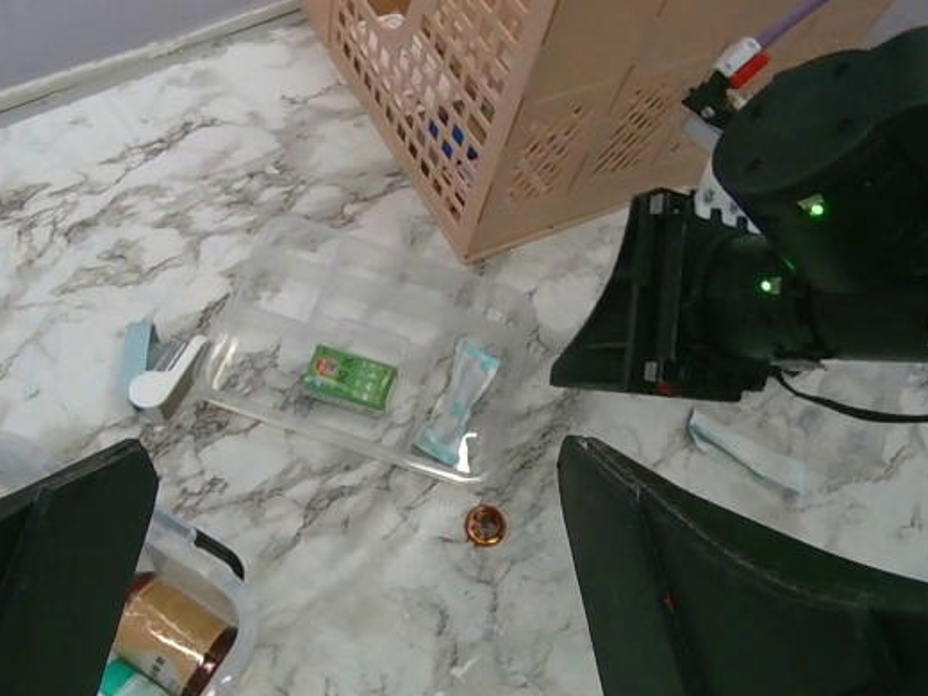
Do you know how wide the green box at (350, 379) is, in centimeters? 3.5cm.
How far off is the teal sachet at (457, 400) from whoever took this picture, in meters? 0.483m.
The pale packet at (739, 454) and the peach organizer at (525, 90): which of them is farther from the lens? The pale packet.
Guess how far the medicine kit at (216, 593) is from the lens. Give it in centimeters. 36.8cm.
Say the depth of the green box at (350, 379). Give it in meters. 0.460m.
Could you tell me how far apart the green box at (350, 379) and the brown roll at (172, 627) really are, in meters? 0.184m.
